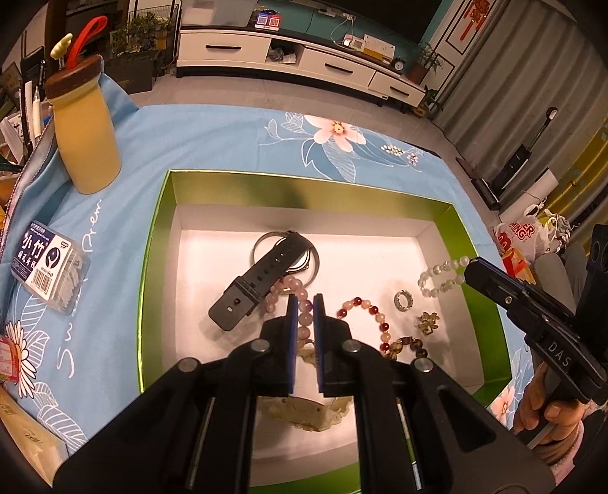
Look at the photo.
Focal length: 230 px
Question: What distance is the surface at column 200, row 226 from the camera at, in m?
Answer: roughly 0.184 m

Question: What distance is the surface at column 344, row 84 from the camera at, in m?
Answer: roughly 1.489 m

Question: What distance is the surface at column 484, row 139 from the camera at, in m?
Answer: roughly 1.596 m

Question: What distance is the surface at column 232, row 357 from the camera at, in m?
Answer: roughly 0.072 m

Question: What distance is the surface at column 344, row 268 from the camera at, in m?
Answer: roughly 0.219 m

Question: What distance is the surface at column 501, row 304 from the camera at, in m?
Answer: roughly 0.111 m

